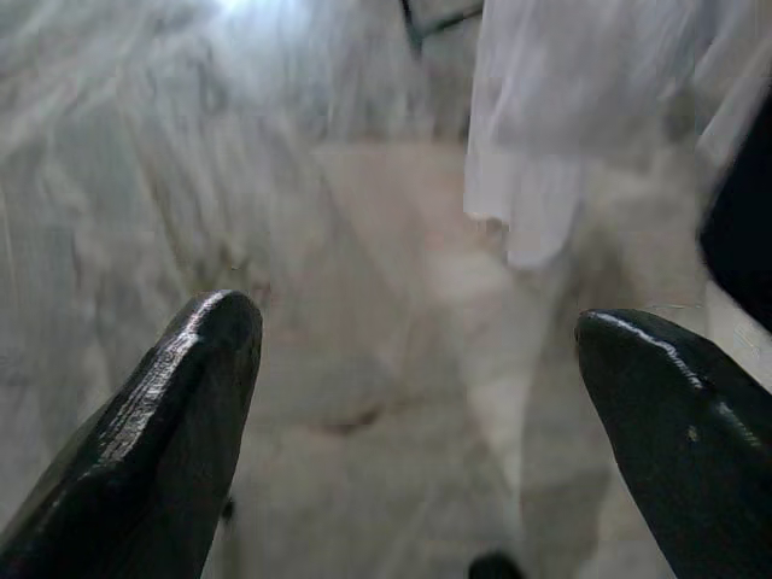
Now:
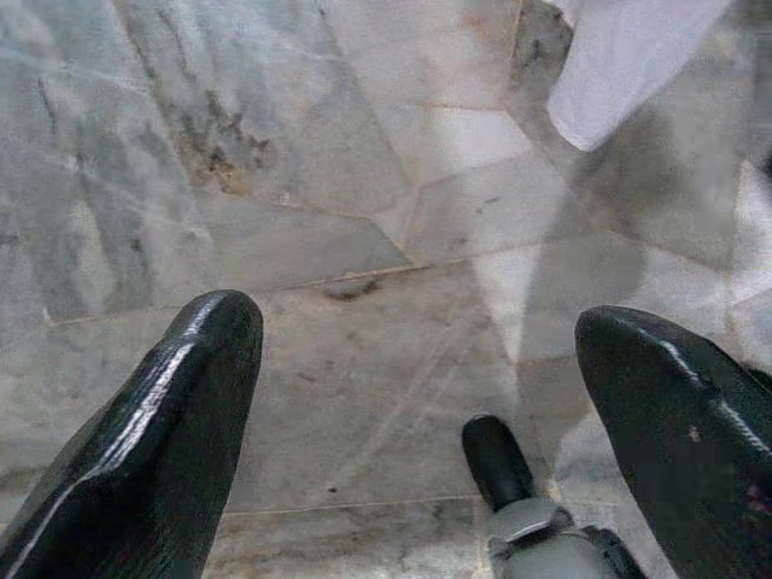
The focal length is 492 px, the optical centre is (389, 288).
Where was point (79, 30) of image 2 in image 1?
[111, 197]
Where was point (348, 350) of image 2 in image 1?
[348, 485]
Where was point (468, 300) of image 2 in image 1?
[465, 428]
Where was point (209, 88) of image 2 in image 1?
[221, 239]
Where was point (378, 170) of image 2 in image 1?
[373, 306]
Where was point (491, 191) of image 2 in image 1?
[479, 321]
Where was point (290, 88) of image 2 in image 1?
[293, 237]
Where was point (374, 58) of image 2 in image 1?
[367, 209]
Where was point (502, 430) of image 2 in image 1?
[510, 567]
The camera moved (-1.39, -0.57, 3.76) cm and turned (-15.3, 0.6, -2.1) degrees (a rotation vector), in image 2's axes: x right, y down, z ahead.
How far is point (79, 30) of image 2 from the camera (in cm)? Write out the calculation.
Same point in image 1: (111, 197)
Lens distortion: small
Corrected for the turn = (111, 197) rotated by (15.3, -0.6, 2.1) degrees = (84, 37)
Disparity in y = 37 − 30 = 7 px, too small to triangulate
Estimated depth ≈ 86.4 cm
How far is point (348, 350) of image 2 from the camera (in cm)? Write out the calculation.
Same point in image 1: (348, 485)
Lens distortion: small
Corrected for the turn = (348, 485) rotated by (15.3, -0.6, 2.1) degrees = (341, 343)
Disparity in x = 341 − 348 = -7 px, too small to triangulate
Estimated depth ≈ 70.7 cm
